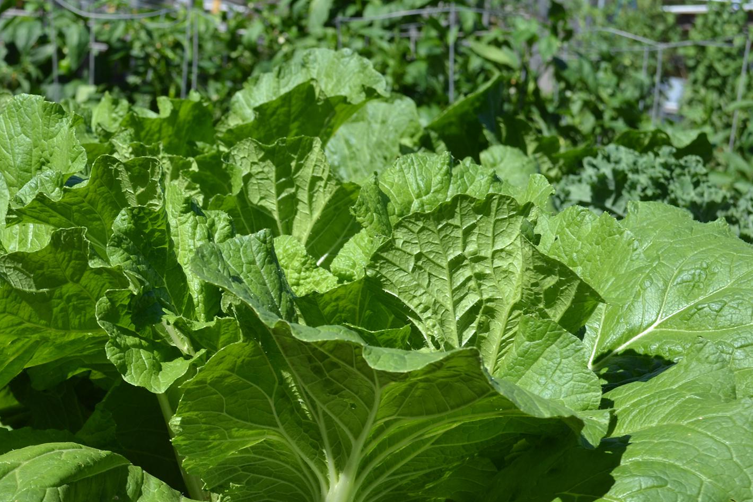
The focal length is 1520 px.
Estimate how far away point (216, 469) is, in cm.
82.5
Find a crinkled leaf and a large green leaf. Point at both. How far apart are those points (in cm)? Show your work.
Crinkled leaf: pixel (28, 489), depth ≈ 78.6 cm
Large green leaf: pixel (340, 423), depth ≈ 79.9 cm
Offset in the image plane ≈ 16.6 cm
Depth offset = 79.9 - 78.6 = 1.3 cm
Total distance = √(offset in the image plane² + depth offset²) = √(16.6² + 1.3²) = 16.7 cm
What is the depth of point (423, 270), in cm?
81.6
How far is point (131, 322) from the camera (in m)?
0.827
